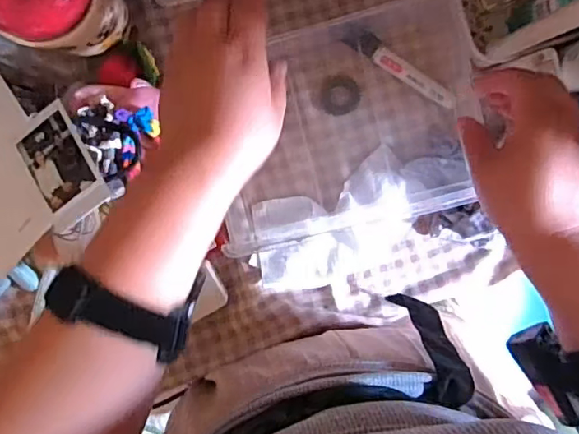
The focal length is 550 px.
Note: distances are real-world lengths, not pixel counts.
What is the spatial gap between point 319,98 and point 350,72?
0.037m

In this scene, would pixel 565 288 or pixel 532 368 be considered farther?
pixel 532 368

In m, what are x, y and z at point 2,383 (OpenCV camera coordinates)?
(-0.146, 0.085, 0.282)

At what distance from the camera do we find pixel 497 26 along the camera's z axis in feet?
1.622

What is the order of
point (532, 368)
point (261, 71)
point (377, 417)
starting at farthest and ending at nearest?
point (532, 368) → point (261, 71) → point (377, 417)

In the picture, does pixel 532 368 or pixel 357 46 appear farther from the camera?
pixel 357 46

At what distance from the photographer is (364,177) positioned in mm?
511

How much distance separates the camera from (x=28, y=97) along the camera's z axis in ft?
1.514

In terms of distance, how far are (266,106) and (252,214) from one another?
18.3 centimetres

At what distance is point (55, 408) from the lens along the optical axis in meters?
0.280

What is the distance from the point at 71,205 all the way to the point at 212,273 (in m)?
0.151

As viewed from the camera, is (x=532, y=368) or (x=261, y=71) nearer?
(x=261, y=71)

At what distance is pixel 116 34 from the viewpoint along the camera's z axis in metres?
0.442

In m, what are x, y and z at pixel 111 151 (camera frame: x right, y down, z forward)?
(-0.140, -0.051, 0.434)

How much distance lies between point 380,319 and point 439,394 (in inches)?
6.79

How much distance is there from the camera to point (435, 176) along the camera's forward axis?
0.506m

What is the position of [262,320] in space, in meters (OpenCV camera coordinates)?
(-0.025, 0.095, 0.510)

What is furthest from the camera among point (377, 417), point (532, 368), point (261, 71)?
point (532, 368)

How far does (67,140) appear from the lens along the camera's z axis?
40.1cm

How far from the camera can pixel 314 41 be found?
1.640 feet

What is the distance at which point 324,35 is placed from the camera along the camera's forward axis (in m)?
0.500

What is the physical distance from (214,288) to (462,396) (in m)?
0.242

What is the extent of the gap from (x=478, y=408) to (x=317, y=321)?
0.179 metres
